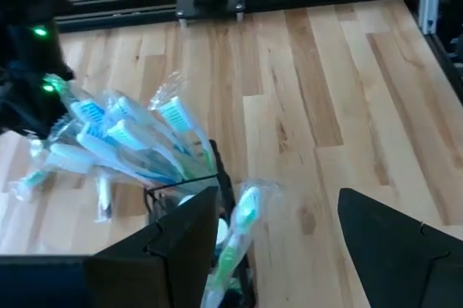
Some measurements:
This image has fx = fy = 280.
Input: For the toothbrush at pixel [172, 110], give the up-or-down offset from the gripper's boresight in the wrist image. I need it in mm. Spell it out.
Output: Twenty-two millimetres up.
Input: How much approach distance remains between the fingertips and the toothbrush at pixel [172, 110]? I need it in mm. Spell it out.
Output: Eighty millimetres.
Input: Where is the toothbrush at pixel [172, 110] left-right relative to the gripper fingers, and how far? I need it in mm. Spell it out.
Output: Sixty-two millimetres left.
